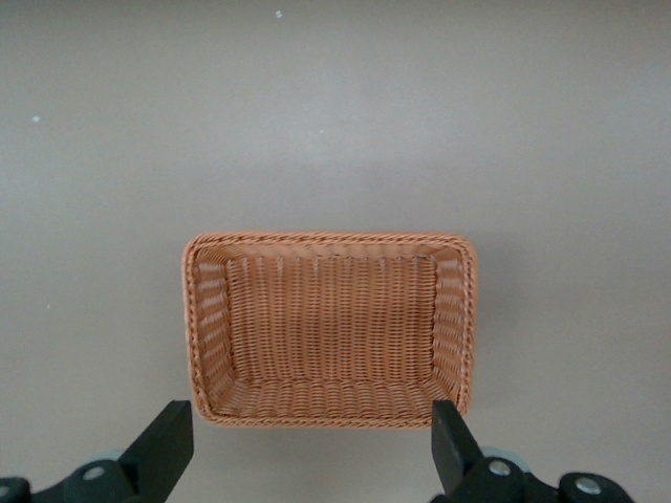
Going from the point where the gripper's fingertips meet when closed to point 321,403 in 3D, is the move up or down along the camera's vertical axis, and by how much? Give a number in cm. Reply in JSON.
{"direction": "down", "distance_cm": 12.8}

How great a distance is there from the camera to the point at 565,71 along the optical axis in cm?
49.3

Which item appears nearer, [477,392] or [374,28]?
[374,28]

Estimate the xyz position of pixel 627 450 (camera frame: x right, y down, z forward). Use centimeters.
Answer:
(40.9, 27.5, 57.1)

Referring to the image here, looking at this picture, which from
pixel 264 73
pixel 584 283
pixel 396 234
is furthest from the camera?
pixel 584 283

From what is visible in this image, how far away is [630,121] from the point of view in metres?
0.501

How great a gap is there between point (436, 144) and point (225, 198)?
0.905ft

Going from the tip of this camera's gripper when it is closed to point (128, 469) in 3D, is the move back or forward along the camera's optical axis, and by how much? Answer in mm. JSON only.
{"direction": "back", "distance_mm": 52}

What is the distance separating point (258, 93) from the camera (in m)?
0.500

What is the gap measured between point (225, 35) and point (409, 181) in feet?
0.942

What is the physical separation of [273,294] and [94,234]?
248 mm

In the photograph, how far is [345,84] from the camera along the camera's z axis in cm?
49.8

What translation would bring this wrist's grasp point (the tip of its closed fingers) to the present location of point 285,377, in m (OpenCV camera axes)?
(-0.062, 0.103, 0.388)

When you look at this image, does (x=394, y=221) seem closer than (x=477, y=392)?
Yes

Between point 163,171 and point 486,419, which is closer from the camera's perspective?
point 163,171

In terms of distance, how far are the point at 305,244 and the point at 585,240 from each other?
36.4 cm

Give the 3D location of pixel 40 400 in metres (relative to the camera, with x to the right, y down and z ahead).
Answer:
(-0.421, 0.204, 0.568)

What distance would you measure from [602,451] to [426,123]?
521mm

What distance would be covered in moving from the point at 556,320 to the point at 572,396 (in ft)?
0.379

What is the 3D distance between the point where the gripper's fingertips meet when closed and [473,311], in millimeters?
352

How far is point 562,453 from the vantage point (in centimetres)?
57.3

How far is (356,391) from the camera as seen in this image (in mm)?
536

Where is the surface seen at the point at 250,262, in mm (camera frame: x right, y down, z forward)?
(-115, 8, 525)

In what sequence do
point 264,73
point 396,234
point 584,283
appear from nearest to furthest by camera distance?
1. point 396,234
2. point 264,73
3. point 584,283

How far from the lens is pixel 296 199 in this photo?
20.49 inches

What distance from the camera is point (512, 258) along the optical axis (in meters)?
0.530

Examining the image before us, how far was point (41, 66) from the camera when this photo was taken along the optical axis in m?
0.498
